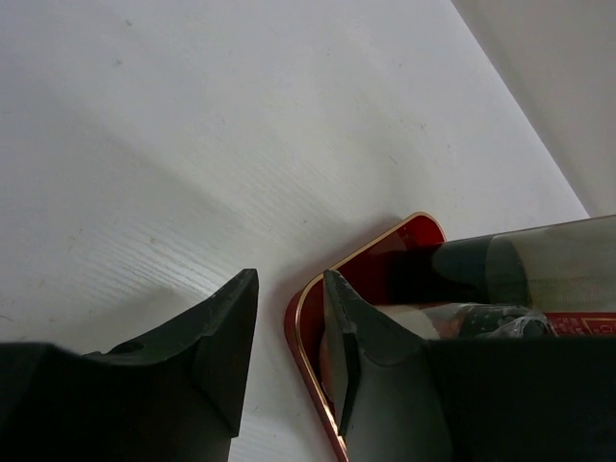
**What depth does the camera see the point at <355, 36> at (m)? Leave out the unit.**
0.307

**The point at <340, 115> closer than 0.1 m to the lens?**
Nope.

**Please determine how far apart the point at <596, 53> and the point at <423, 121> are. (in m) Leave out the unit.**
0.292

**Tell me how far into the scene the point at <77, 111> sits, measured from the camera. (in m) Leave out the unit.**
0.166

